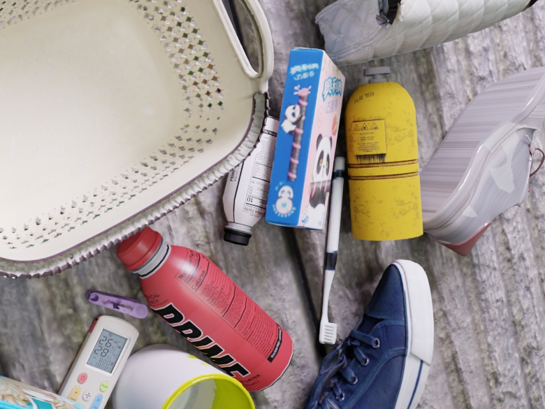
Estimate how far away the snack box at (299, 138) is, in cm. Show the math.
Edge pixels: (319, 48), (293, 227)
True size: about 16.4 cm
Size in the image = sqrt((319 - 293)^2 + (227 - 48)^2) = 181 px
Focal length: about 640 px
Depth = focal length * true size / size in the image = 640 * 16.4 / 181 = 58.0 cm
